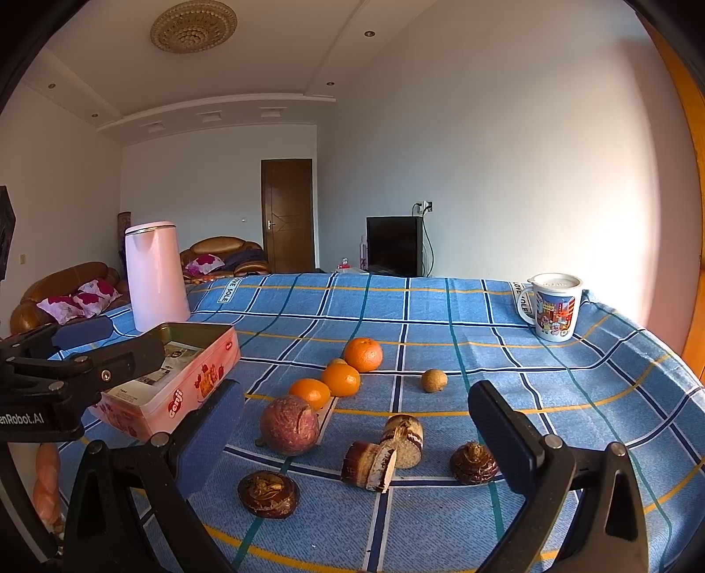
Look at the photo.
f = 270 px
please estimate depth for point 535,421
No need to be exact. around 8 inches
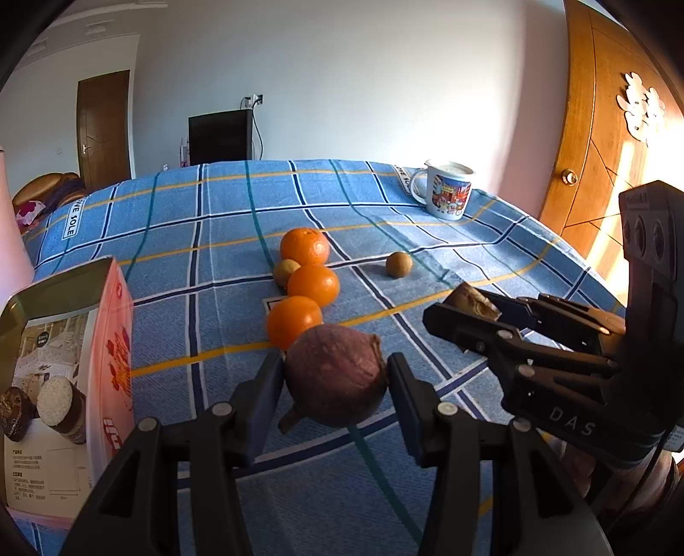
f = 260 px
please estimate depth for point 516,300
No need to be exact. around 5 inches
